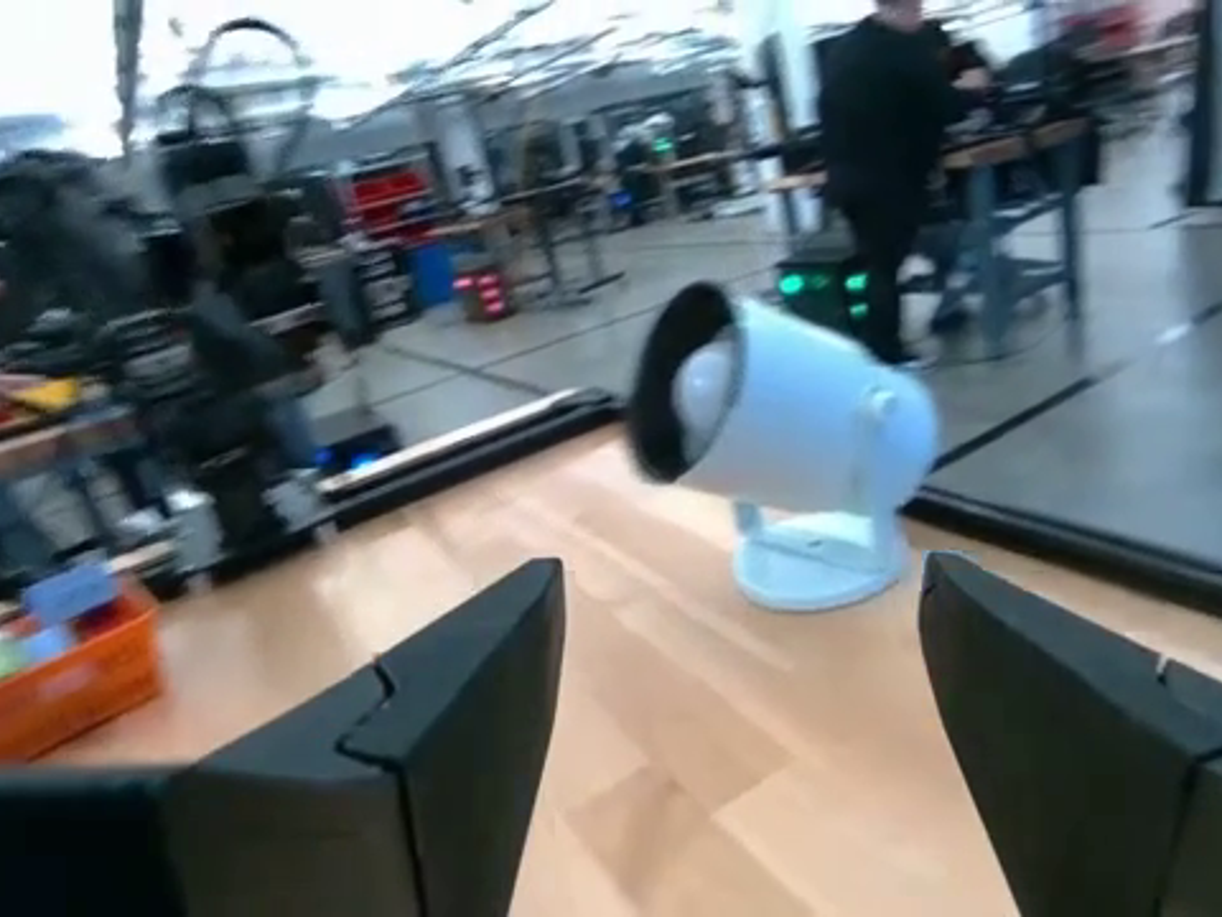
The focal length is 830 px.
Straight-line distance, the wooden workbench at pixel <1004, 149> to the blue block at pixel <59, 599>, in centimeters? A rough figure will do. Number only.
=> 344
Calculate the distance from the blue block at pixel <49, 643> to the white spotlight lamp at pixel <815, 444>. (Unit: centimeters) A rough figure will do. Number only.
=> 49
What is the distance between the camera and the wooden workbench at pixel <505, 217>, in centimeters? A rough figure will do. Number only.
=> 553
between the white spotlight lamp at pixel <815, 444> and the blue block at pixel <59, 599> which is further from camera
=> blue block
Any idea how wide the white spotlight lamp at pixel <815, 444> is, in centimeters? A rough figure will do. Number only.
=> 16
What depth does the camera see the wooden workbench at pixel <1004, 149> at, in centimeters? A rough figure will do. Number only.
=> 324
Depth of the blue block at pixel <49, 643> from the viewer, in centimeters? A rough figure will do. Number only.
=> 52
